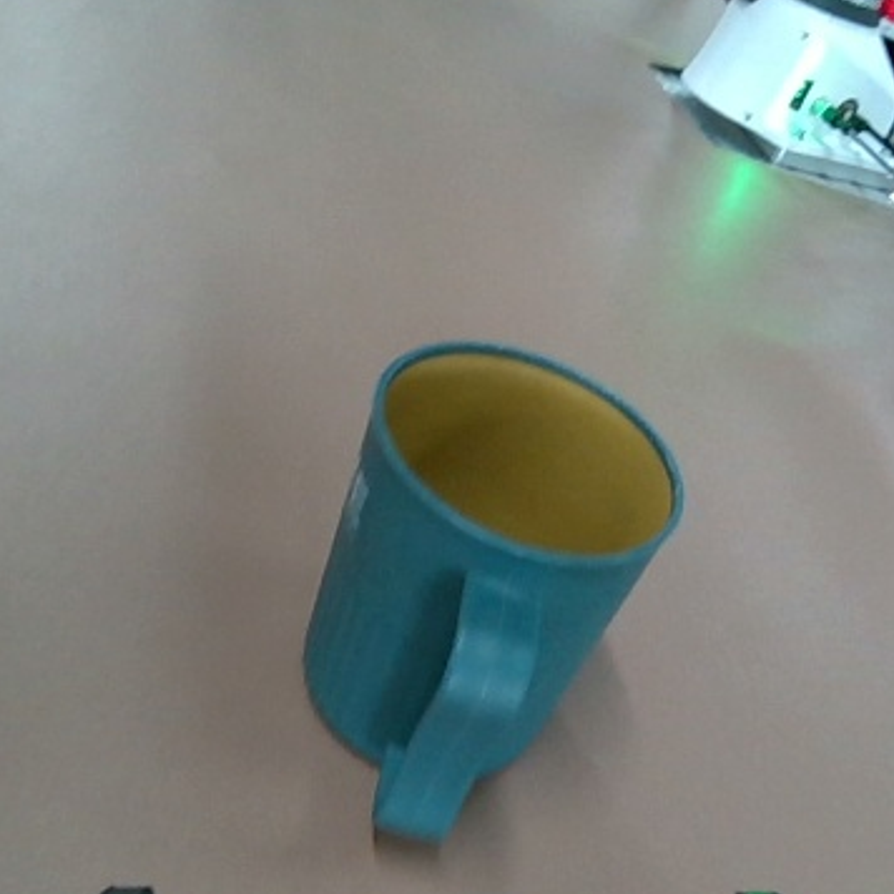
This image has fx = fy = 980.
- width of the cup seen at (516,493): 70 millimetres
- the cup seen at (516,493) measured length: 119 millimetres
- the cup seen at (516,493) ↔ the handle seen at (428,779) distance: 96 millimetres
